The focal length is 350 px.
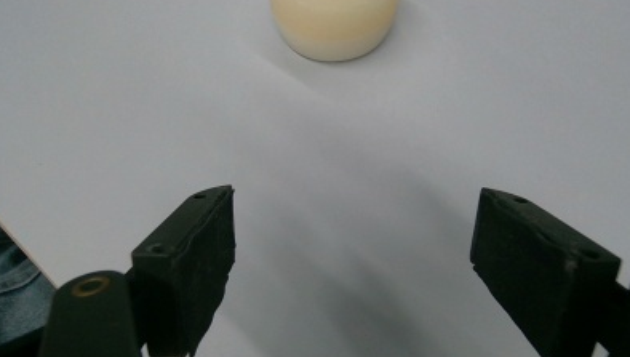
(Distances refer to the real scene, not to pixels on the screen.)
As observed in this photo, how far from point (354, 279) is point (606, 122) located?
0.144 meters

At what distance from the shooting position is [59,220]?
160mm

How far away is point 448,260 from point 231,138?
4.46 inches

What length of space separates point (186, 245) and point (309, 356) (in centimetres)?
8.5

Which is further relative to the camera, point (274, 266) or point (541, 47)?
point (541, 47)

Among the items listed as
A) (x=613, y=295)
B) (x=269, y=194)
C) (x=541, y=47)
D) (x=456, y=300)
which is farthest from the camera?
(x=541, y=47)

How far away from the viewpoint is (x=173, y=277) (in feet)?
0.212

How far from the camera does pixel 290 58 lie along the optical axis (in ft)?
0.623

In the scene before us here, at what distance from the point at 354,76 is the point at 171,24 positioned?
0.115 m

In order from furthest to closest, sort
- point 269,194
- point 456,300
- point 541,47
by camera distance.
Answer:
point 541,47, point 269,194, point 456,300

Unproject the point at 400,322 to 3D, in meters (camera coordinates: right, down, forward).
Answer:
(0.033, 0.055, 0.133)

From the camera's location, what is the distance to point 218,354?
5.22 inches

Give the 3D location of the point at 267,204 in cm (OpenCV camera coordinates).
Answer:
(-2.1, 1.1, 15.5)

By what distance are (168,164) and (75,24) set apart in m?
0.123

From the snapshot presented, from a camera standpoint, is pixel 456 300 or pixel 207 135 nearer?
pixel 456 300

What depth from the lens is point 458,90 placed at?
174 mm

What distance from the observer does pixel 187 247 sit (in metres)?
0.069

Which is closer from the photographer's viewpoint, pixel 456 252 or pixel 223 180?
pixel 456 252

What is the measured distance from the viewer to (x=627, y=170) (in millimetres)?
154

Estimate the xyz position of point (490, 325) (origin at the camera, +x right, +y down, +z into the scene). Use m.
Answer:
(0.066, 0.055, 0.129)

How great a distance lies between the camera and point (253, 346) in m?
0.133

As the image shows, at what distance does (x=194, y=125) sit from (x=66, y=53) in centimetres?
10.0

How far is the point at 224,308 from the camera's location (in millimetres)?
140
